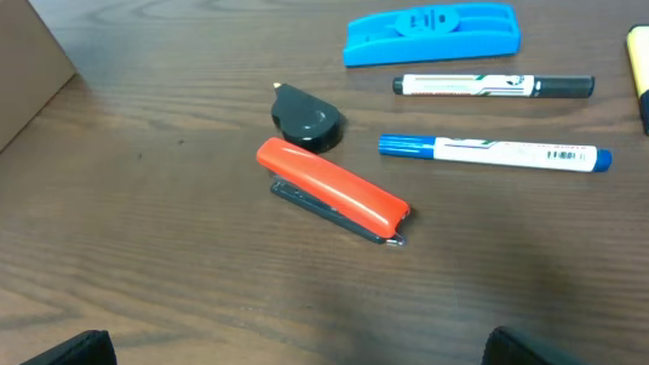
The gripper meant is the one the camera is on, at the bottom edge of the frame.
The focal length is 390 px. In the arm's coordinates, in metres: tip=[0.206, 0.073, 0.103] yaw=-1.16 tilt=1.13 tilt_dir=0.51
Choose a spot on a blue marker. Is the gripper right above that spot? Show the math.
Blue marker: at (541, 155)
Going straight down, the gripper lands: below the image
Error right in the image ≈ 0.135 m
Error up in the image ≈ 0.149 m
Image right, in the arm's axes = (cos(yaw), sin(yaw)) = (cos(-1.16), sin(-1.16)) = (0.399, -0.917)
Image up, in the arm's axes = (-sin(yaw), cos(yaw)) = (0.917, 0.399)
Move = error right × image right + error up × image up = 0.135 × (0.399, -0.917) + 0.149 × (0.917, 0.399) = (0.190, -0.064) m
New position = tip + move = (0.206, 0.073) + (0.190, -0.064) = (0.396, 0.009) m
Distance to move = √(0.190² + (-0.064)²) = 0.200 m
Lined up (within 0.02 m)? 0.200 ≥ 0.02, so no
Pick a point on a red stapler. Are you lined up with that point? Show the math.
Red stapler: at (315, 184)
Going straight down, the gripper lands: below the image
Error right in the image ≈ -0.006 m
Error up in the image ≈ 0.132 m
Image right, in the arm's axes = (cos(yaw), sin(yaw)) = (cos(-1.16), sin(-1.16)) = (0.399, -0.917)
Image up, in the arm's axes = (-sin(yaw), cos(yaw)) = (0.917, 0.399)
Move = error right × image right + error up × image up = -0.006 × (0.399, -0.917) + 0.132 × (0.917, 0.399) = (0.119, 0.058) m
New position = tip + move = (0.206, 0.073) + (0.119, 0.058) = (0.325, 0.131) m
Distance to move = √(0.119² + 0.058²) = 0.132 m
Lined up (within 0.02 m)? 0.132 ≥ 0.02, so no
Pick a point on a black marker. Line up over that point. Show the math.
Black marker: at (524, 86)
Going straight down, the gripper lands: below the image
Error right in the image ≈ 0.149 m
Error up in the image ≈ 0.220 m
Image right, in the arm's axes = (cos(yaw), sin(yaw)) = (cos(-1.16), sin(-1.16)) = (0.399, -0.917)
Image up, in the arm's axes = (-sin(yaw), cos(yaw)) = (0.917, 0.399)
Move = error right × image right + error up × image up = 0.149 × (0.399, -0.917) + 0.220 × (0.917, 0.399) = (0.261, -0.049) m
New position = tip + move = (0.206, 0.073) + (0.261, -0.049) = (0.467, 0.024) m
Distance to move = √(0.261² + (-0.049)²) = 0.266 m
Lined up already (within 0.02 m)? 0.266 ≥ 0.02, so no
